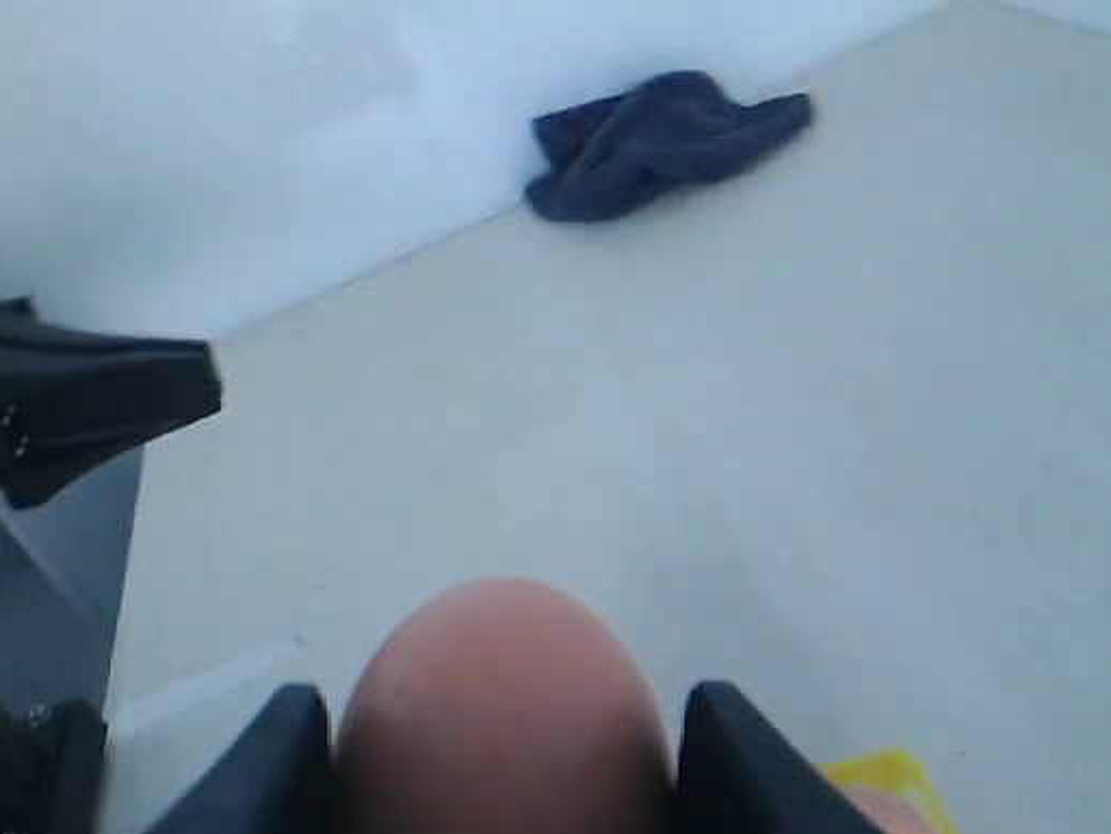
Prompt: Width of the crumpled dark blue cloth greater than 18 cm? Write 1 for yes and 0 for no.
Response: 0

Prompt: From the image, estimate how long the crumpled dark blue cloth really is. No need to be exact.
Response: It measures roughly 20 cm.

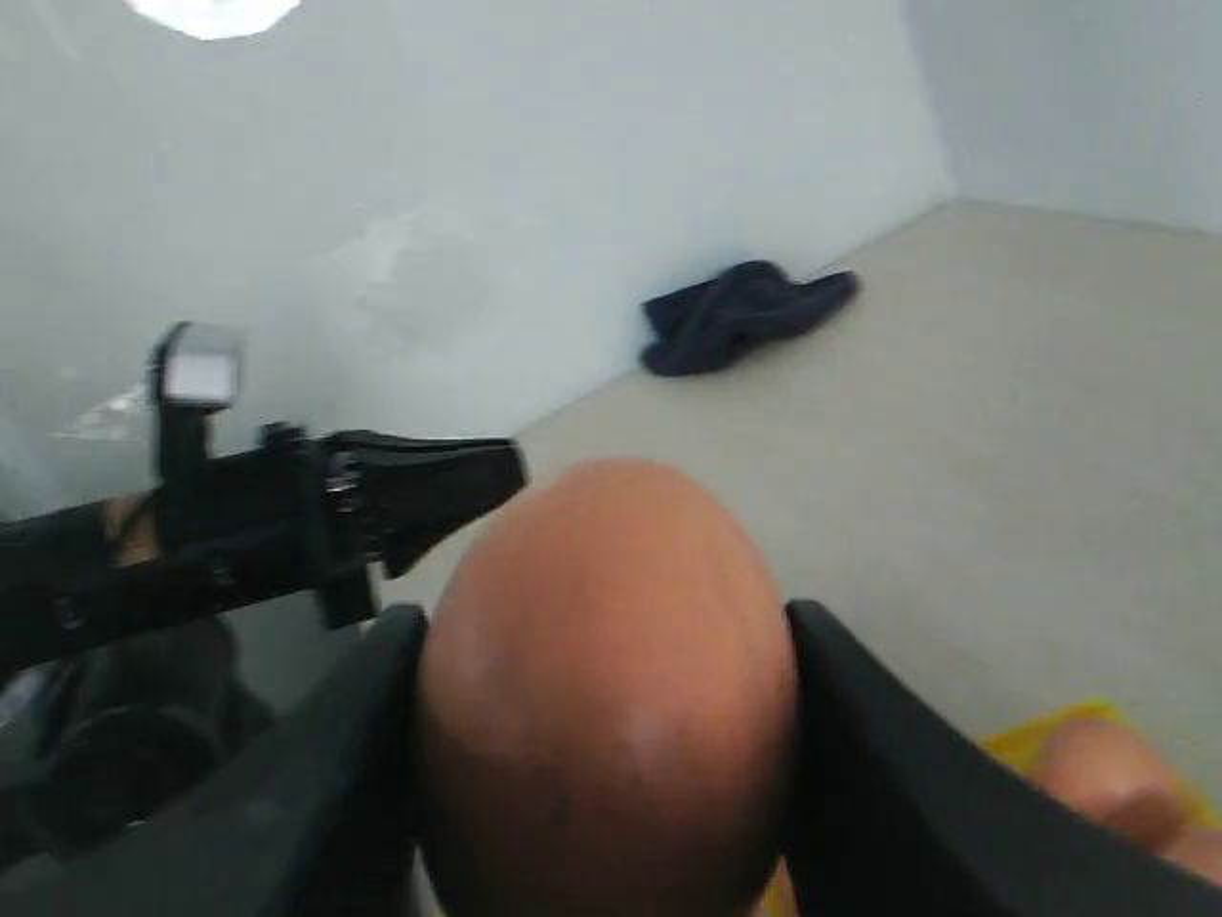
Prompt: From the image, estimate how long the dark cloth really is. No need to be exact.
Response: It measures roughly 21 cm.

